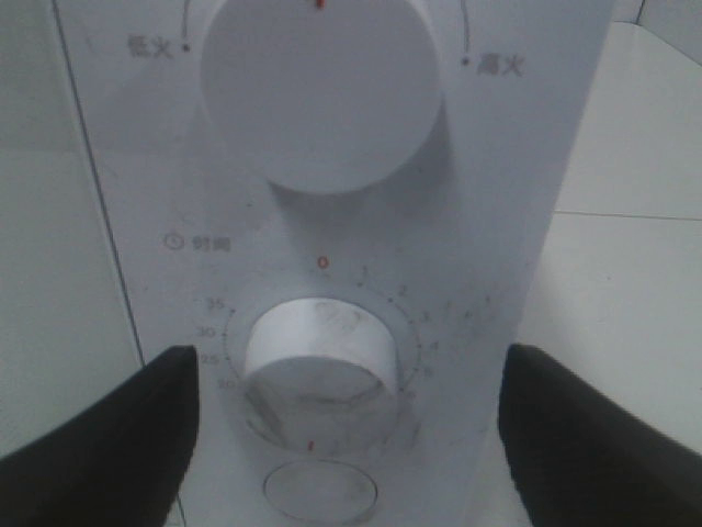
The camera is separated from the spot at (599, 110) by 580 mm.
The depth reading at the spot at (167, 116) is 104 mm.
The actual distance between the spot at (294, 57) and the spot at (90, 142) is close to 51 mm.
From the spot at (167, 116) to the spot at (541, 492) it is 98 mm.
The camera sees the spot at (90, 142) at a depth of 108 mm.
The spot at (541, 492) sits 101 mm from the camera.
